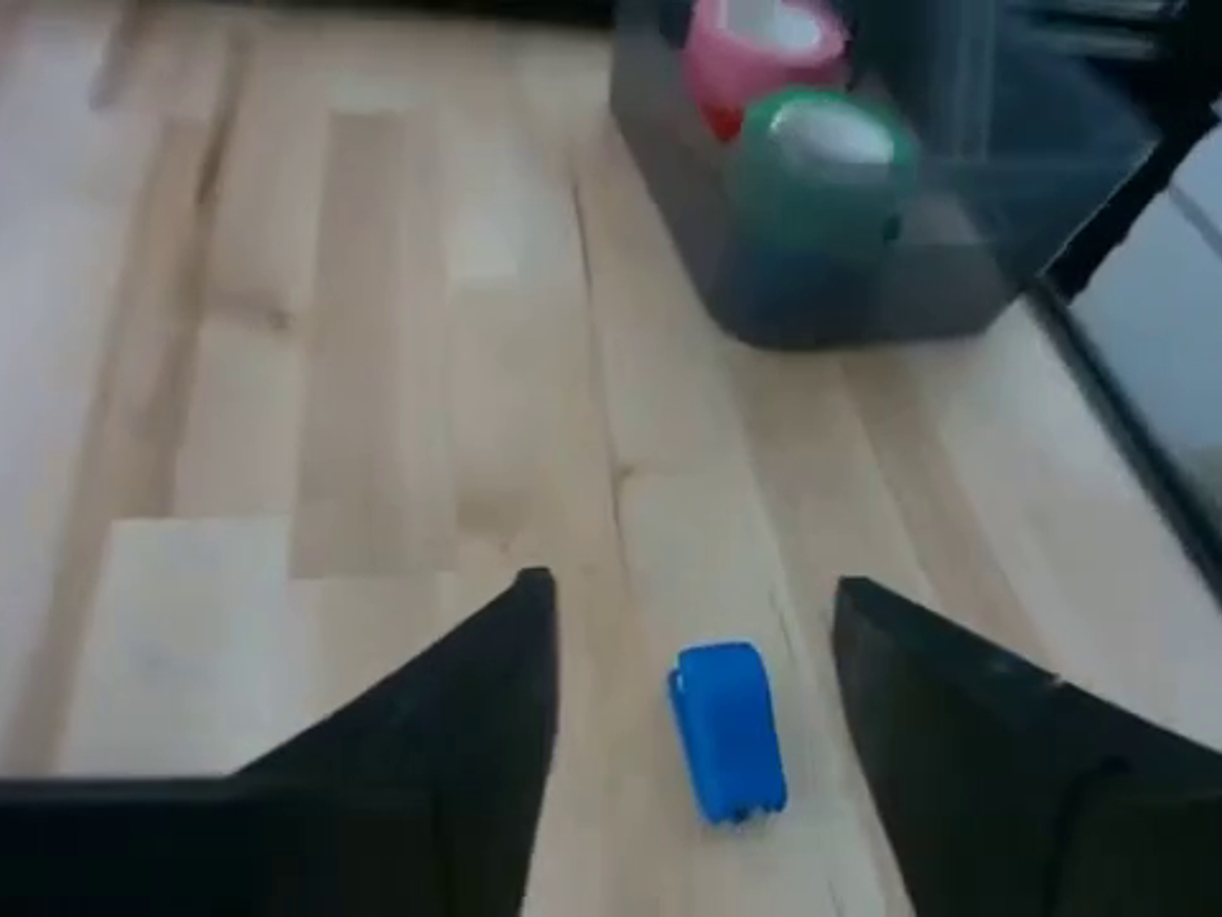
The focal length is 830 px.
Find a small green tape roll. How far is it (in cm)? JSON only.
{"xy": [826, 154], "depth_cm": 25.8}
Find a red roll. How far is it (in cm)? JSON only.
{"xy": [762, 42], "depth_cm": 31.3}
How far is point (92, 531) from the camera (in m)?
0.215
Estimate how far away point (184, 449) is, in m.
0.235
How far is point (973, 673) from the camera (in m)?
0.076
